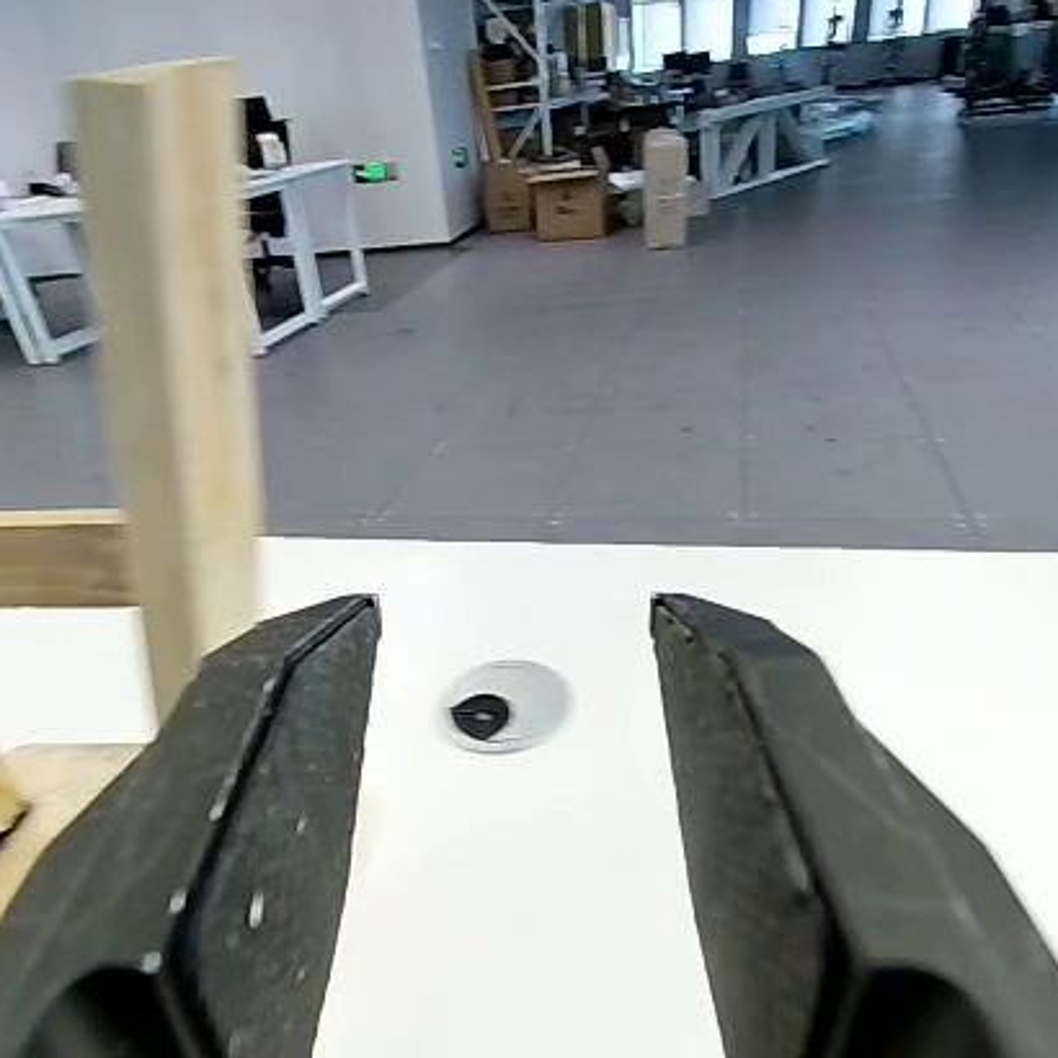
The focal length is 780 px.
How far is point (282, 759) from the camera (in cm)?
6.6
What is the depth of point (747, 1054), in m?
0.068
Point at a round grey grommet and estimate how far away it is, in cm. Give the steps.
Pixel: (499, 708)
Opposite edges: (442, 707), (568, 707)
Apparent span = 568 - 442 = 126 px
Actual span ~ 4.9 cm
Depth = focal length * actual span / apparent span = 780 * 4.9 / 126 = 30.3 cm
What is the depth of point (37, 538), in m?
0.202
